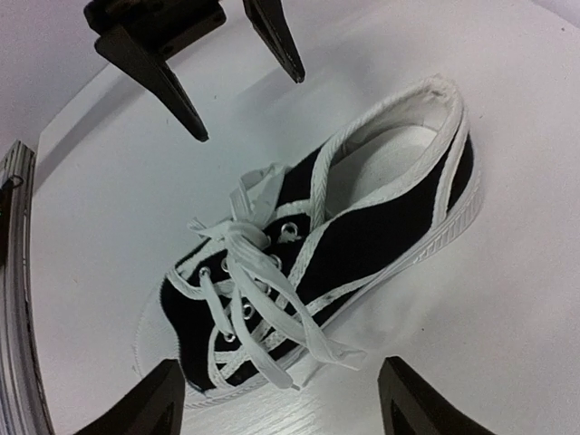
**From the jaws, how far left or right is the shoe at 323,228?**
Right by 1.7cm

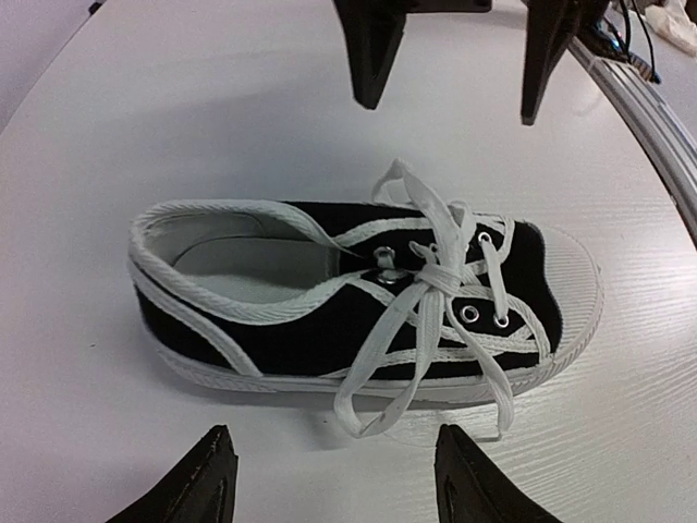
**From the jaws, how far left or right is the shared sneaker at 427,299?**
Right by 3.3cm

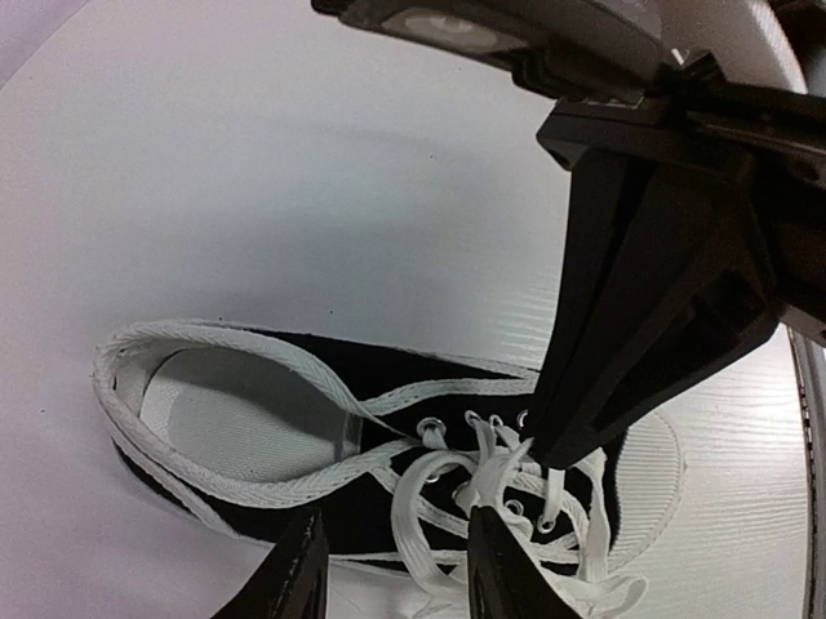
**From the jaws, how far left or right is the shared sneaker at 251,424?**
Left by 5.5cm

